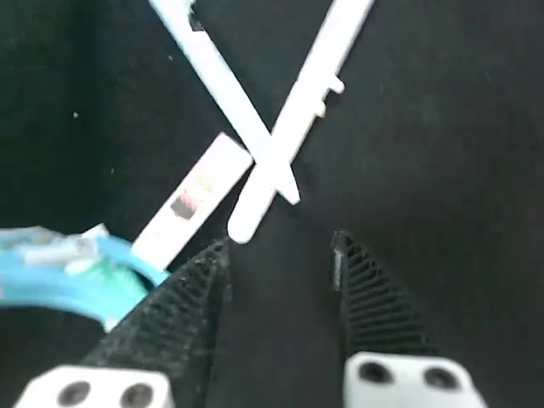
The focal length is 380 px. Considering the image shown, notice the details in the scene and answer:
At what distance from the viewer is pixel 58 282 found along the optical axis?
0.522 feet

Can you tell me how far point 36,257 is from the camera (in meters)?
0.158

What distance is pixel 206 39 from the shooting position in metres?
0.160

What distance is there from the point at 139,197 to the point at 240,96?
61 mm

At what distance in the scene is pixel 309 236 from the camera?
17.7 cm

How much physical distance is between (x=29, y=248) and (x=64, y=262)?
0.014 m

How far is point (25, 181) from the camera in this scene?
16.1cm

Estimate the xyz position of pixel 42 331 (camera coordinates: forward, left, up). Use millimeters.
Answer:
(168, 98, -57)

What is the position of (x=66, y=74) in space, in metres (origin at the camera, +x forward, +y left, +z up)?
(0.158, 0.082, 0.051)

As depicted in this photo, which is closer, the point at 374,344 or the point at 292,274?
the point at 374,344

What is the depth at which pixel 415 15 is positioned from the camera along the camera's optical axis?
16.9 cm

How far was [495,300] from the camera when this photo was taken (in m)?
0.190

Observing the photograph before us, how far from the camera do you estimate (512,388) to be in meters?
0.197

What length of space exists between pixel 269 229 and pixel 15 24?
0.133m

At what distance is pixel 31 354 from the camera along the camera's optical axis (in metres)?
0.169

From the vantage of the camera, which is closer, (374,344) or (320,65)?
(374,344)

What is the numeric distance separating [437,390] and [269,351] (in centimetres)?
11.6

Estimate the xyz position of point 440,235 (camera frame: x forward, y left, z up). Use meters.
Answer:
(0.184, -0.082, -0.017)

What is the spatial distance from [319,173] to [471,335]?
0.367 feet

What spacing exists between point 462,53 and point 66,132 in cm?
17.5

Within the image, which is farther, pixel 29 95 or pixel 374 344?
pixel 29 95
